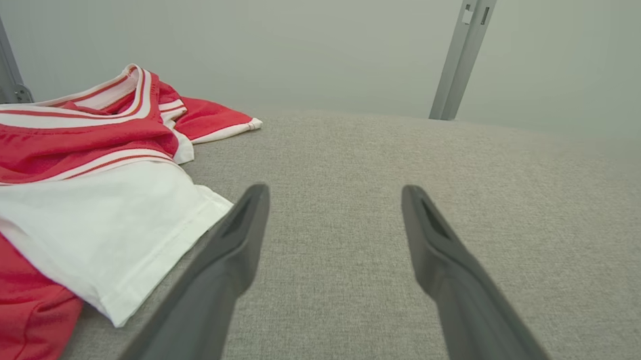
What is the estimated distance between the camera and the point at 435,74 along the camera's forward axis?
65.9 centimetres

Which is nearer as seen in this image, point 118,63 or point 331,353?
point 331,353

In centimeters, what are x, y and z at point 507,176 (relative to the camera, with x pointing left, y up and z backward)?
(-19.5, 0.3, -34.2)

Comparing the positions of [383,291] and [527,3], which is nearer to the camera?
[383,291]

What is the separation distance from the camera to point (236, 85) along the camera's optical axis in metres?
0.69

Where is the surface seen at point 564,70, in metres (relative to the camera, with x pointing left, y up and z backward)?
(-0.461, 0.208, -0.611)

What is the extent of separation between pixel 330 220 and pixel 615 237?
0.25 meters

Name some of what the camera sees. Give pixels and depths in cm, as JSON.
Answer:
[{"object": "garment", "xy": [41, 201], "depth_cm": 19.4}]

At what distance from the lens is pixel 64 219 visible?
194 mm

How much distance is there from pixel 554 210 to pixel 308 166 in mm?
235

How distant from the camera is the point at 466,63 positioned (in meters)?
0.62

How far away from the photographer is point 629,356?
198 mm

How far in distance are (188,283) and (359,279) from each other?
0.17 metres

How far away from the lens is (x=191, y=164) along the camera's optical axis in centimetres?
31.5

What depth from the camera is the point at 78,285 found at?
0.573 ft

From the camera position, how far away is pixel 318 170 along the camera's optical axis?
321mm

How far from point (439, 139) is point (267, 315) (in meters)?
0.29

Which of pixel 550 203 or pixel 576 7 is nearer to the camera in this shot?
pixel 550 203
